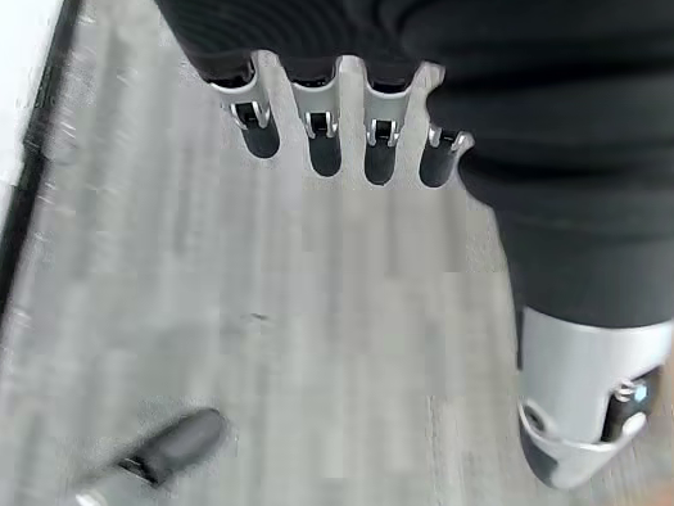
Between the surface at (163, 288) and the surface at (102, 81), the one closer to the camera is the surface at (163, 288).
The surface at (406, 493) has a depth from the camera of 57 centimeters.
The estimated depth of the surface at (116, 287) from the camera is 57 centimeters.
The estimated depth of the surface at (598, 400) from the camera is 7 centimeters.
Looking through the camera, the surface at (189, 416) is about 53 centimeters away.
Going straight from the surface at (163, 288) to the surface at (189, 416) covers 18 centimeters.
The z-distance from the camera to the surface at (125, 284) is 57 centimeters.
